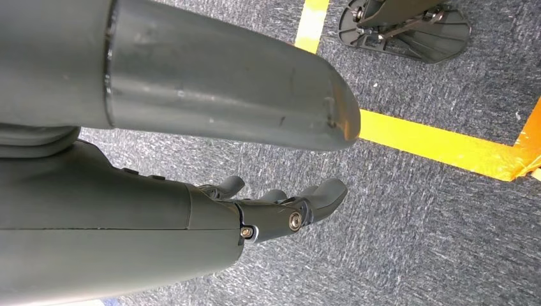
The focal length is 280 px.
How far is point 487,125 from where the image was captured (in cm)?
53.5

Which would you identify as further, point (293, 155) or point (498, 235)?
point (293, 155)

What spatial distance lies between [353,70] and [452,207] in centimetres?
37.7

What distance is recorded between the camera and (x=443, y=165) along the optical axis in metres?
0.581

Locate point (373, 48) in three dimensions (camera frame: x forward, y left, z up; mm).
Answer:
(611, -232, 243)

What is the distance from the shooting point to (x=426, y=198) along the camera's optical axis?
605mm

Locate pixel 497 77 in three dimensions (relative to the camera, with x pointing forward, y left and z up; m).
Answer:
(0.519, -0.436, 0.152)

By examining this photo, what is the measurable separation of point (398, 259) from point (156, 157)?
907mm

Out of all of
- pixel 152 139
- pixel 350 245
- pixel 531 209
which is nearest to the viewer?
pixel 531 209

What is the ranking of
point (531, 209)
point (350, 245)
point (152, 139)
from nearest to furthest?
point (531, 209), point (350, 245), point (152, 139)

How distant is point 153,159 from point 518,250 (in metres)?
1.126

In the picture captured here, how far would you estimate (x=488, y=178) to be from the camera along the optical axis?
0.543 meters

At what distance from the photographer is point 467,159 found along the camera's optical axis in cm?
55.8

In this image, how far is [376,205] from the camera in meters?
0.664

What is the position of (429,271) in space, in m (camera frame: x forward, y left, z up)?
(0.616, -0.363, -0.261)

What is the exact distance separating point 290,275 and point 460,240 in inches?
17.92

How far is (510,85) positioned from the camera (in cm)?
51.2

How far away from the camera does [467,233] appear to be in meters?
0.570

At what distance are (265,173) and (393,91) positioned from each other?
0.410 metres

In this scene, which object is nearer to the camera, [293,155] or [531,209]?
[531,209]

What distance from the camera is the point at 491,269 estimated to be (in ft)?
1.825

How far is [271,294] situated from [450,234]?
0.542 m

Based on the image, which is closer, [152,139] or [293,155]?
[293,155]
